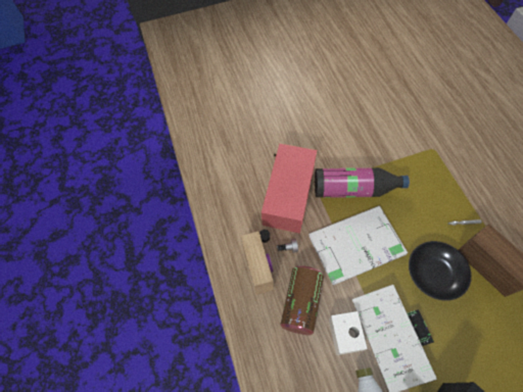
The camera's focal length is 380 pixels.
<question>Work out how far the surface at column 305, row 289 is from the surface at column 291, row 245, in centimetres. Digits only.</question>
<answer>11.6</answer>
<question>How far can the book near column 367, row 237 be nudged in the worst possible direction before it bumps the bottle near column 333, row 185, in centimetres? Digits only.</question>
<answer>2.1</answer>
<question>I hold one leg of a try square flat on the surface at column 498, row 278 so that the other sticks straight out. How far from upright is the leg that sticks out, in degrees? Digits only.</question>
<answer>90</answer>
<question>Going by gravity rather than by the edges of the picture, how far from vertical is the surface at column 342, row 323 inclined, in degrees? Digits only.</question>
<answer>89</answer>
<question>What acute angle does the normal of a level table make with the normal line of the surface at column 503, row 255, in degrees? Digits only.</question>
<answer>0</answer>
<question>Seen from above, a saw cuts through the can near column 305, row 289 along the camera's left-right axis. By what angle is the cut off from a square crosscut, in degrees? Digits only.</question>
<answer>18</answer>
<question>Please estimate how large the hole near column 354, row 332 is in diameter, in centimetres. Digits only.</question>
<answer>2.1</answer>
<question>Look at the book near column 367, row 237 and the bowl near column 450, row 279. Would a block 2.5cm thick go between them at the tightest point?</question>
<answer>No.</answer>
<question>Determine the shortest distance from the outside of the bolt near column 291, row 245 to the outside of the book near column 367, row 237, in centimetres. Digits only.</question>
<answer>3.3</answer>
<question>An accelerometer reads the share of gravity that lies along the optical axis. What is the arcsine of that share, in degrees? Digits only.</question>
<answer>63</answer>
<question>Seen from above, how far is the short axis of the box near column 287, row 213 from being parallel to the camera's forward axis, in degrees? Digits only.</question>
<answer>76</answer>
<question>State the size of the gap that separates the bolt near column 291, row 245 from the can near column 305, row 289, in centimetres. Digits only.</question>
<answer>3.9</answer>
